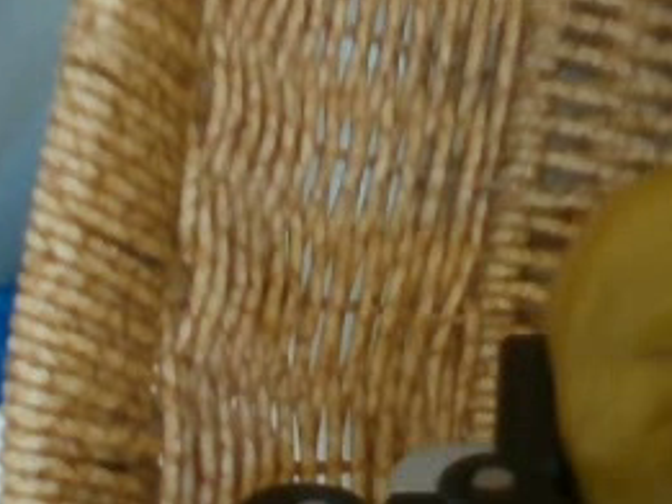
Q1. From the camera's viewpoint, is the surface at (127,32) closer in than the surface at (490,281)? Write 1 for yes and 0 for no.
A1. 1

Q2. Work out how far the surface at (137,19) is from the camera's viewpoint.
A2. Its depth is about 21.0 cm.

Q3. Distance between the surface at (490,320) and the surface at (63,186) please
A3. Best guess: 7.5 cm.

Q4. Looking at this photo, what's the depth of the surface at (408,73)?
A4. 24.5 cm or so.

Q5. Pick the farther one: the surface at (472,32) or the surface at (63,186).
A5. My answer is the surface at (472,32).

